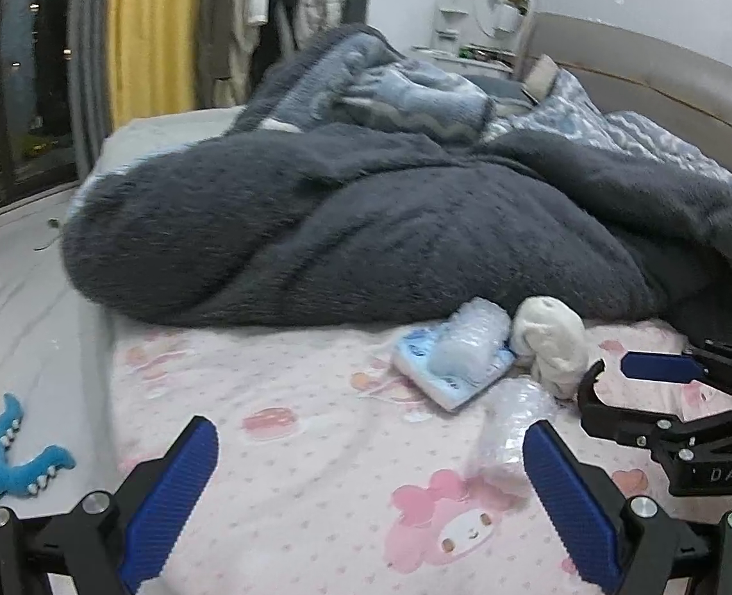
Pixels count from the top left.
Input: If I'm looking through this camera, how far away is point (457, 381)? Answer in a sentence.
Output: In this image, the depth of point (457, 381) is roughly 222 millimetres.
Input: How far from the camera would you say point (287, 163) is? Answer in a sentence.
Output: The distance from the camera to point (287, 163) is 267 millimetres.
Input: Estimate the camera's range to point (491, 499). Answer in a sentence.
Output: From the viewpoint of this photo, point (491, 499) is 171 millimetres away.
Input: distance point (127, 341) and point (357, 374)
Answer in a sentence.
Output: The 3D distance between point (127, 341) and point (357, 374) comes to 176 millimetres.
